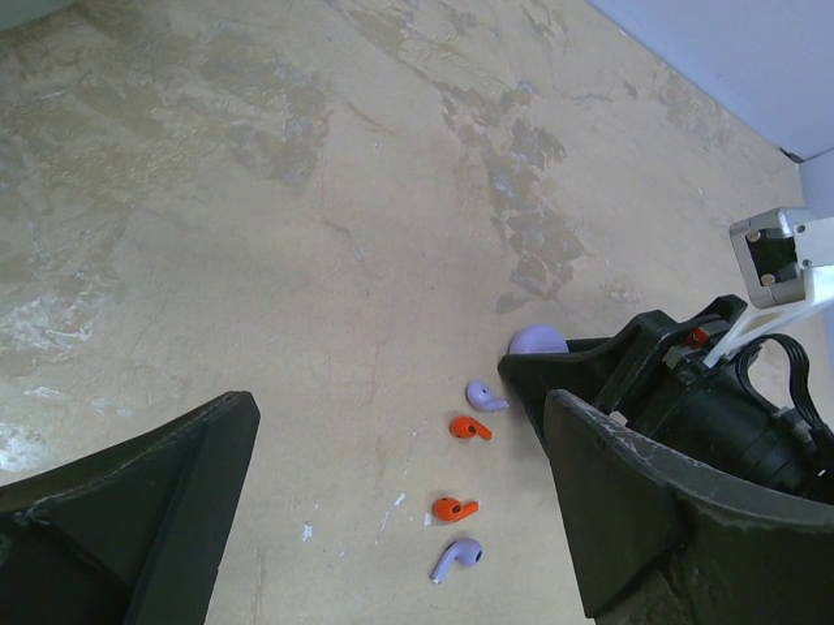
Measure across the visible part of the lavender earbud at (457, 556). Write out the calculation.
Real span ~ 3.0 cm
Endpoints: (432, 570), (479, 545)
Span in the image = sqrt((479 - 432)**2 + (570 - 545)**2) = 53 px
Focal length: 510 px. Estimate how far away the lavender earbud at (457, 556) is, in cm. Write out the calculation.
Depth = focal length * real span / span in the image = 510 * 3.0 / 53 = 28.9 cm
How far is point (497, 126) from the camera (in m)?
0.384
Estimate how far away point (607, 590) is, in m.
0.097
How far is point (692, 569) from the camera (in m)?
0.068
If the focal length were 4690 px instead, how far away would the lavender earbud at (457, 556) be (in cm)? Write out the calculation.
Depth = focal length * real span / span in the image = 4690 * 3.0 / 53 = 265.5 cm
